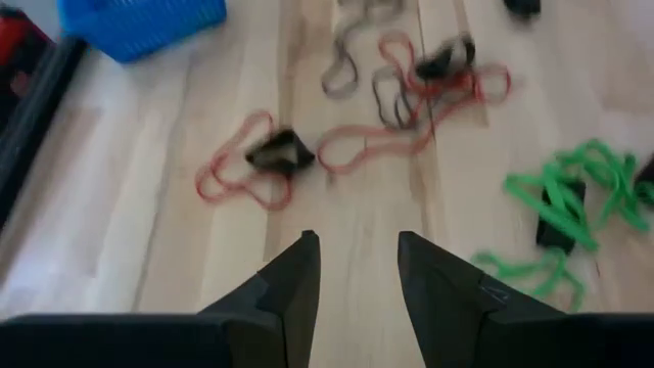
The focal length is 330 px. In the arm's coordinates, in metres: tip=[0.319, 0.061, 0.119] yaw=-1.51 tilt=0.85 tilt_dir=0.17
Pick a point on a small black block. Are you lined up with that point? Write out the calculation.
Small black block: at (550, 238)
Going straight down, the gripper lands at: (371, 303)
Offset right in the picture ≈ 0.117 m
Offset up in the picture ≈ 0.035 m
Picture right, in the arm's axes = (cos(yaw), sin(yaw)) = (cos(-1.51), sin(-1.51)) = (0.061, -0.998)
Picture up, in the arm's axes = (-sin(yaw), cos(yaw)) = (0.998, 0.061)
Move = offset right × picture right + offset up × picture up = 0.117 × (0.061, -0.998) + 0.035 × (0.998, 0.061) = (0.042, -0.115) m
Target = tip + move = (0.319, 0.061) + (0.042, -0.115) = (0.361, -0.054) m
Length of the move = √(0.042² + (-0.115)²) = 0.122 m
Lined up (within 0.02 m)? 0.122 ≥ 0.02, so no
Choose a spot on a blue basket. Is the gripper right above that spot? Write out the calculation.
Blue basket: at (128, 27)
Going straight down, the gripper lands at: (371, 303)
Offset right in the picture ≈ -0.210 m
Offset up in the picture ≈ 0.245 m
Picture right, in the arm's axes = (cos(yaw), sin(yaw)) = (cos(-1.51), sin(-1.51)) = (0.061, -0.998)
Picture up, in the arm's axes = (-sin(yaw), cos(yaw)) = (0.998, 0.061)
Move = offset right × picture right + offset up × picture up = -0.210 × (0.061, -0.998) + 0.245 × (0.998, 0.061) = (0.232, 0.225) m
Target = tip + move = (0.319, 0.061) + (0.232, 0.225) = (0.551, 0.286) m
Length of the move = √(0.232² + 0.225²) = 0.323 m
Lined up (within 0.02 m)? 0.323 ≥ 0.02, so no
